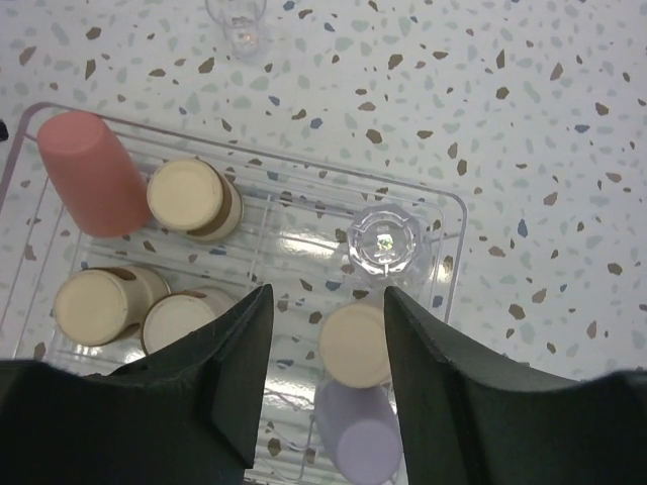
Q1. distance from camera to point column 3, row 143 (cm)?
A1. about 44.9 centimetres

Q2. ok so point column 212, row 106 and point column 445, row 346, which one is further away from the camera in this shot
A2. point column 212, row 106

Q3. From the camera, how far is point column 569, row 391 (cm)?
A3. about 4.0 centimetres

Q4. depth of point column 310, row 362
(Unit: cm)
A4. about 44.3 centimetres

